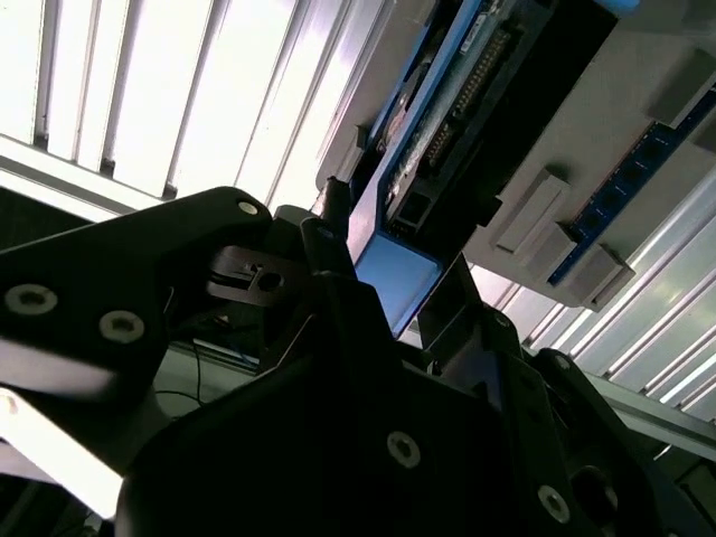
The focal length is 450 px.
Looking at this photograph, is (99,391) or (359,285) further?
(359,285)

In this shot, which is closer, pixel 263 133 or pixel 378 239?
pixel 378 239

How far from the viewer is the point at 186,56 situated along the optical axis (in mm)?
238

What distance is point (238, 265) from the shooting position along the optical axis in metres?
0.104

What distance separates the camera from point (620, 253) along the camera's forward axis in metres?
0.285

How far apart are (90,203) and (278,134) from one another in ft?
0.440

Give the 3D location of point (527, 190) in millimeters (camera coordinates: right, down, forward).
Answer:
(101, -44, 261)

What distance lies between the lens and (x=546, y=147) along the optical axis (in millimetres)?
248

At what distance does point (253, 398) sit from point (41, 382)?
30 mm

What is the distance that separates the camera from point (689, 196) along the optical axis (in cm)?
27.2

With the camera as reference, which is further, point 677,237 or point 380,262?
point 677,237

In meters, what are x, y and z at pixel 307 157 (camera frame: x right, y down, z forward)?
(-0.030, -0.065, 0.266)

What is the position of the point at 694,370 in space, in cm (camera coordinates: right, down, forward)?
(26.8, 8.4, 34.8)

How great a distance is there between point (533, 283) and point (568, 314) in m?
0.048

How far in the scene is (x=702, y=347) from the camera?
335 mm

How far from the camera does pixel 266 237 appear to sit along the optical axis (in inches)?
4.39

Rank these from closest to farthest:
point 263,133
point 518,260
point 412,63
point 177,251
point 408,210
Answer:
point 177,251 < point 408,210 < point 412,63 < point 263,133 < point 518,260

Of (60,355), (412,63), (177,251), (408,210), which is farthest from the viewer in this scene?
(412,63)

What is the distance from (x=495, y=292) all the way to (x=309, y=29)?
8.09 inches

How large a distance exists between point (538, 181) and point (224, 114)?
0.608ft

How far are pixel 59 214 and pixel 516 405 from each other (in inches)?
13.02

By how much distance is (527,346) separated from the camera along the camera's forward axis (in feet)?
1.115

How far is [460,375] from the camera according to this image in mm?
112
